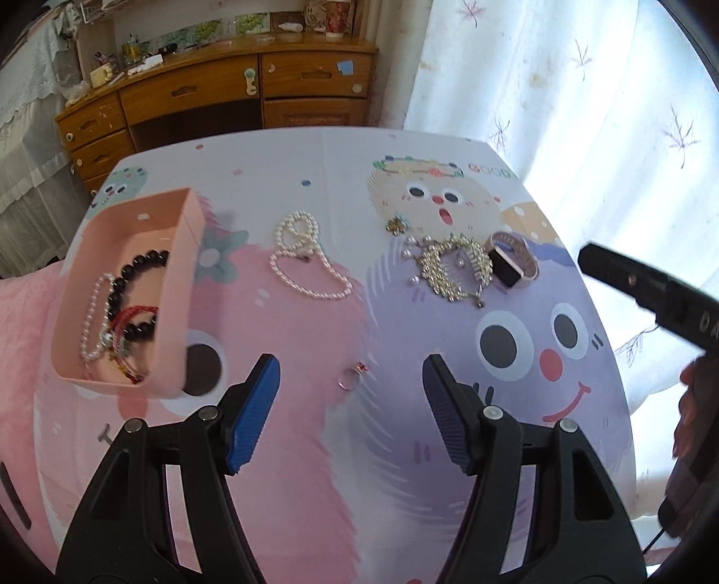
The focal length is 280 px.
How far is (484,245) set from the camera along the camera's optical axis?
0.266 m

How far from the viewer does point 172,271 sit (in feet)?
0.573

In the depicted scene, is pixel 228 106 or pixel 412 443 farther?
pixel 228 106

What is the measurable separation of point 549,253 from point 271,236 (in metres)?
0.333

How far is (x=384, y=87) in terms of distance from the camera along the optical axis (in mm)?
665

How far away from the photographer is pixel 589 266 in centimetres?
11.1

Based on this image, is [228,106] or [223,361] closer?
[223,361]

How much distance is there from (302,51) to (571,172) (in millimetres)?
748

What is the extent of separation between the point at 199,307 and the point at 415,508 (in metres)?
0.231

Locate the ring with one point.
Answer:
[352,376]

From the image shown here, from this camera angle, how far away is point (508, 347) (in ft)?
0.707

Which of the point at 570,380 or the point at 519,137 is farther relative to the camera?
the point at 519,137

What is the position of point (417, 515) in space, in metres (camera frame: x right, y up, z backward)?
(0.046, -0.164, -0.138)

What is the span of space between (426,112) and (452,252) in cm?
40.4

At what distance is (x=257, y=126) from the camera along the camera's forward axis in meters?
0.777

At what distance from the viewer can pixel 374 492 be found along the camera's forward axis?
0.484ft

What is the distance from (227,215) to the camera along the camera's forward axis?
26.3 centimetres

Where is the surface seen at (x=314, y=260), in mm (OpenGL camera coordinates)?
(-34, 19, -243)
